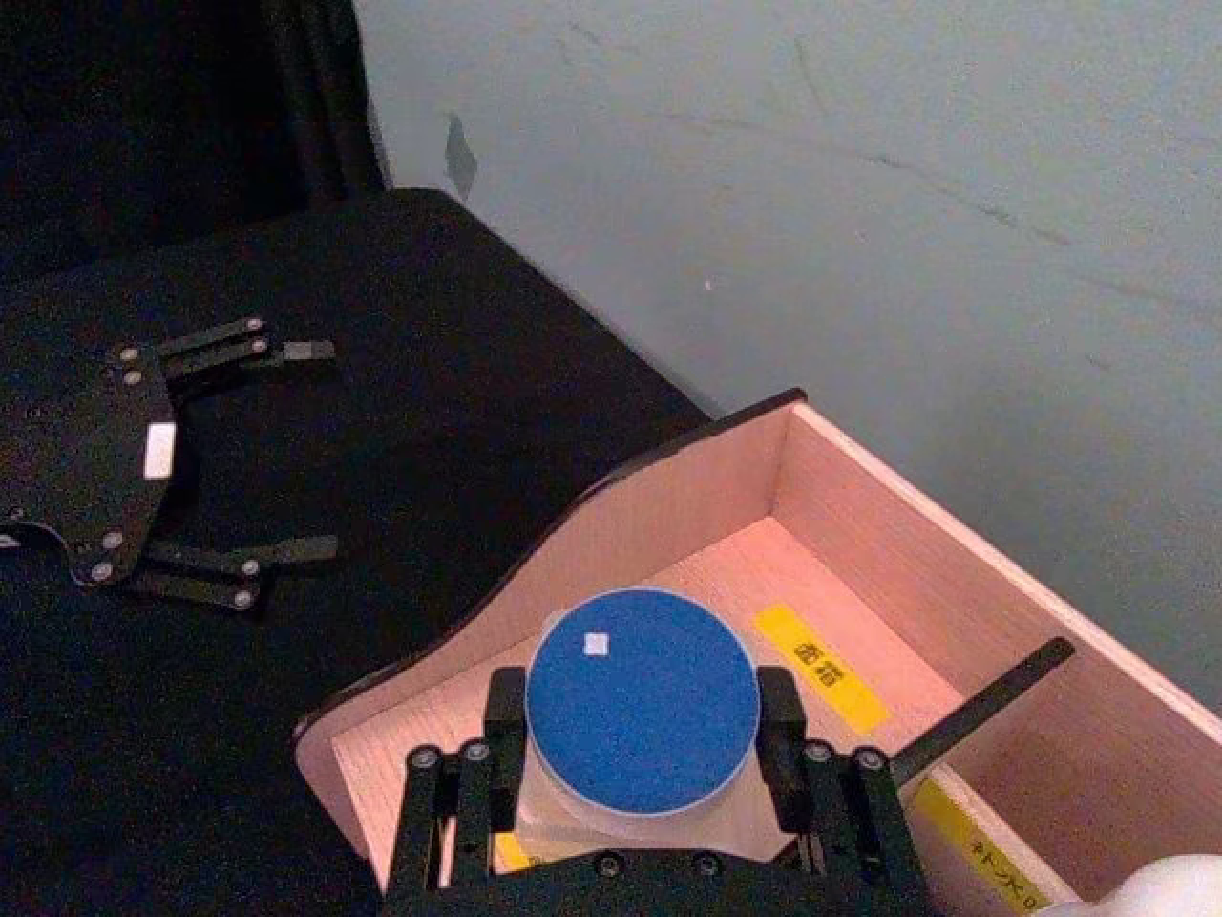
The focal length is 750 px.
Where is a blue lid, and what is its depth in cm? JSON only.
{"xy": [642, 692], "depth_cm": 15.1}
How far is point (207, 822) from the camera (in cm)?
28.9
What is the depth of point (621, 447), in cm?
44.3
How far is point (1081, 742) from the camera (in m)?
0.20
